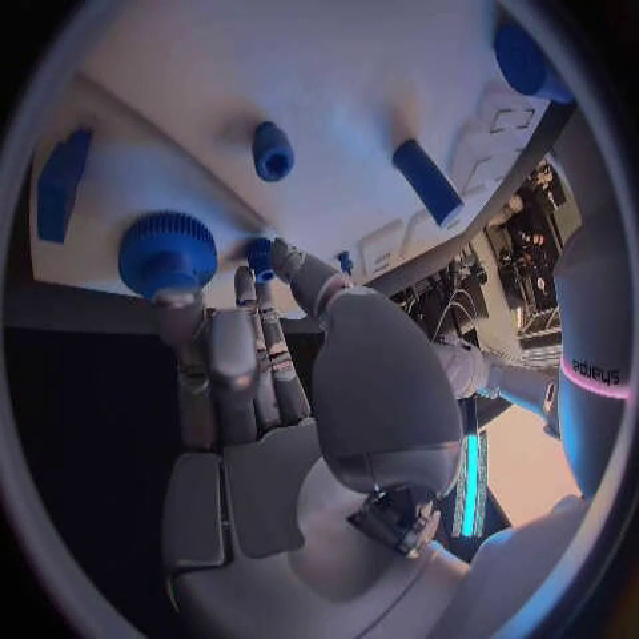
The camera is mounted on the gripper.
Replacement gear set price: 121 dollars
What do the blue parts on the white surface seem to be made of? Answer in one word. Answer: Plastic
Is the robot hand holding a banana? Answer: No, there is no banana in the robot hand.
how far the ribbed blue gear at <167, 252> from the point at <197, 192> Answer: 3.1 centimeters.
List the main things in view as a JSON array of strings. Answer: ["grey robot hand", "white board", "large blue gear", "blue cylindrical parts", "blue angular piece", "glowing teal light strip", "white robot arm"]
Who's closer to the camera, the point at <269, 228> or the ribbed blue gear at <167, 252>? Answer: The ribbed blue gear at <167, 252>.
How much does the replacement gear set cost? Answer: The replacement gear set costs 121 dollars.
